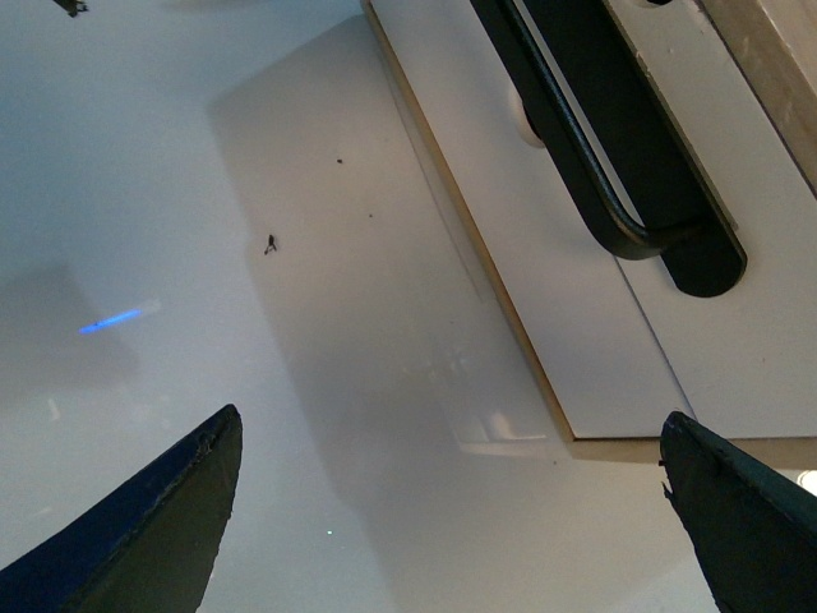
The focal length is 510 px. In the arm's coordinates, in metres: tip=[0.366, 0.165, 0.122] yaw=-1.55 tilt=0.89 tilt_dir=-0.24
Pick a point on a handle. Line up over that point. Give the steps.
Handle: at (613, 153)
Spot straight below the gripper: (307, 461)
Gap right in the picture ≈ 0.070 m
Gap up in the picture ≈ 0.096 m
Picture right, in the arm's axes = (cos(yaw), sin(yaw)) = (cos(-1.55), sin(-1.55)) = (0.021, -1.000)
Picture up, in the arm's axes = (-sin(yaw), cos(yaw)) = (1.000, 0.021)
Move = gap right × picture right + gap up × picture up = 0.070 × (0.021, -1.000) + 0.096 × (1.000, 0.021) = (0.097, -0.068) m
Goal = tip + move = (0.366, 0.165) + (0.097, -0.068) = (0.463, 0.097) m
Length of the move = √(0.097² + (-0.068)²) = 0.118 m
Lined up before the move (within 0.02 m)? 0.118 ≥ 0.02, so no
